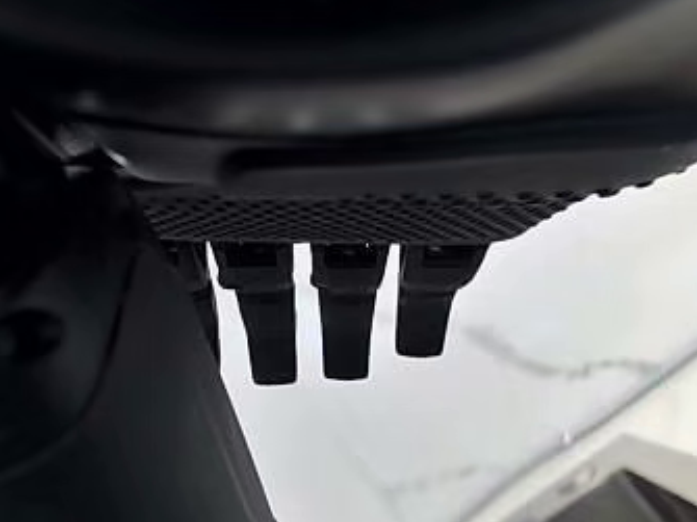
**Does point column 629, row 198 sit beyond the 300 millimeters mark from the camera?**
Yes

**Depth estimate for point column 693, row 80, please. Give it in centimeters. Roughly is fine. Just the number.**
6

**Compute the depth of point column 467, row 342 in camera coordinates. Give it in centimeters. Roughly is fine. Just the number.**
56

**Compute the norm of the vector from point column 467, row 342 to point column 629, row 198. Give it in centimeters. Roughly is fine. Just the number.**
18

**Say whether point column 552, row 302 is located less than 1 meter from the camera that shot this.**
Yes

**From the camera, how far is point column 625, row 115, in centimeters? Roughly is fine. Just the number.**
7

